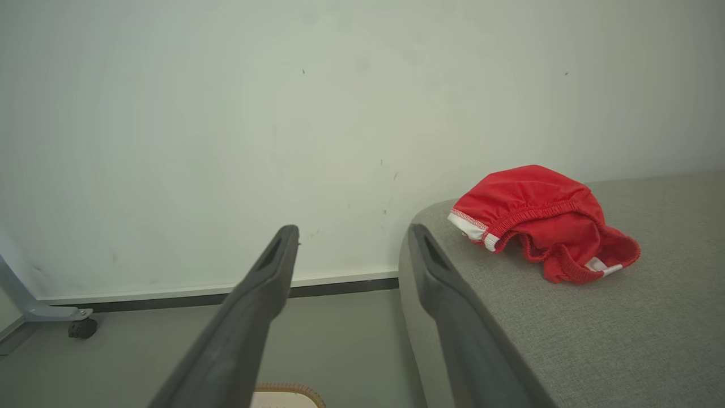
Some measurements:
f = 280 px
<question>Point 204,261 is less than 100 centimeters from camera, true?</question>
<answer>yes</answer>
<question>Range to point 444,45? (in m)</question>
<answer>approximately 0.53 meters</answer>
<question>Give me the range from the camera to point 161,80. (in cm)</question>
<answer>approximately 55 centimeters</answer>
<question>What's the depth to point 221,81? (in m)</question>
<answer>approximately 0.55 meters</answer>
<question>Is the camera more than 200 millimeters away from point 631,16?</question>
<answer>yes</answer>
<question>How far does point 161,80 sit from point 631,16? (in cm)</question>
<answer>approximately 96 centimeters</answer>
